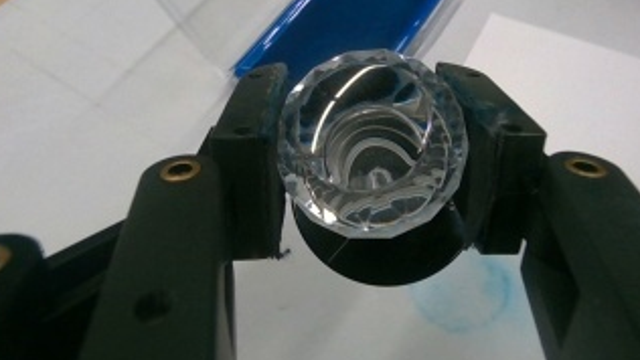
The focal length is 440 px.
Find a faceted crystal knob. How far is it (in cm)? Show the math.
Pixel: (371, 134)
Edges: (372, 51), (372, 237)
Size in pixels = 237 - 51 = 186 px
Actual size ≈ 4.3 cm
Distance from the camera = focal length · actual size / size in pixels = 440 · 4.3 / 186 = 10.2 cm
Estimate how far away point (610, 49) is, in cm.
25.9
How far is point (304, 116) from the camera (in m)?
0.10
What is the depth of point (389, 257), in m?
0.10
